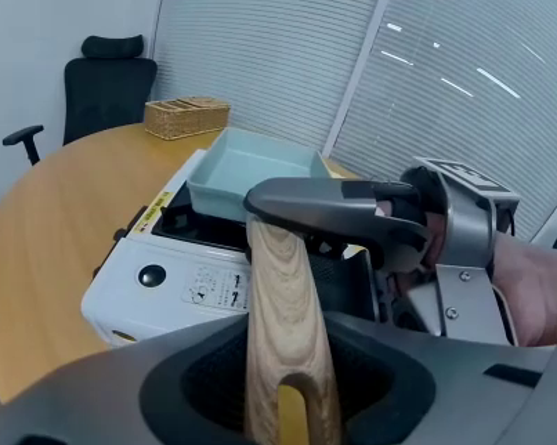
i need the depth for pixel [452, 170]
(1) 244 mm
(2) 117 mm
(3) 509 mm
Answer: (2)
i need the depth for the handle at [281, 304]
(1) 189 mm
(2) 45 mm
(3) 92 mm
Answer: (3)
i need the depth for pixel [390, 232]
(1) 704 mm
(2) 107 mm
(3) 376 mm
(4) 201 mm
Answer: (2)
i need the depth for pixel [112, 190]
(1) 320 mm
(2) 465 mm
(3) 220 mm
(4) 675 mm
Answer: (1)
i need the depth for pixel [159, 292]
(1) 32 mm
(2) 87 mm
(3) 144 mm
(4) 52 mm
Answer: (3)
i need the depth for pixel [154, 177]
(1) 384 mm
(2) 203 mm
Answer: (1)
